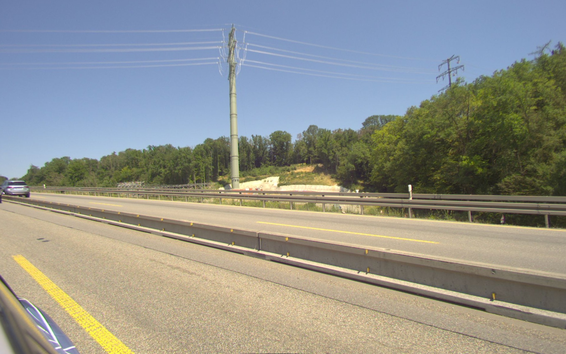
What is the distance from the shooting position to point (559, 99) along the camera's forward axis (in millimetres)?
41038

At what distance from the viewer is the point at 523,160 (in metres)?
42.6

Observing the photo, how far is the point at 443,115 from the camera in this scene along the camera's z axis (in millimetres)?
52929

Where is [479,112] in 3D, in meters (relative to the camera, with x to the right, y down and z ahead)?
(37.37, -11.53, 54.67)

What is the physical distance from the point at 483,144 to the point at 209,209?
48.8 metres

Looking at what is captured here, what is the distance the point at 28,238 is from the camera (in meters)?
8.10

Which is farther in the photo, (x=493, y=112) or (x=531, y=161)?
(x=493, y=112)

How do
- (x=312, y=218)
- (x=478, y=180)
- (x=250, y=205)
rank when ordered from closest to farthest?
(x=312, y=218), (x=250, y=205), (x=478, y=180)

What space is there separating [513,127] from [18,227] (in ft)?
177

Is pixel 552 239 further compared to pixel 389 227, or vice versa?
pixel 389 227

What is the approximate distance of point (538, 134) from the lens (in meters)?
38.6

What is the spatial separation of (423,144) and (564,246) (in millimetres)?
54170

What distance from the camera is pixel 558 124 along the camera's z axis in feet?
131

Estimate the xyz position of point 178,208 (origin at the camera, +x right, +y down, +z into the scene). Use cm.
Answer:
(-575, 181, 1686)

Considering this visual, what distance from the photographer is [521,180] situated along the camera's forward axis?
3900cm

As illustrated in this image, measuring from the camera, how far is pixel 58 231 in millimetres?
9109

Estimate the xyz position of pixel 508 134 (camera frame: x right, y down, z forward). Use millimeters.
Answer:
(33787, -5971, 43287)

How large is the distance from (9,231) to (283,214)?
939 centimetres

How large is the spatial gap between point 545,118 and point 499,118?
18.0ft

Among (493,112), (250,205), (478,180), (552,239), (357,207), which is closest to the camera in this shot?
(552,239)

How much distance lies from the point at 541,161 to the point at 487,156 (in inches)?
528

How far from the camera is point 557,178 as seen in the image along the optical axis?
34806 mm

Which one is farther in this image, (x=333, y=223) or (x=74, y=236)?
(x=333, y=223)
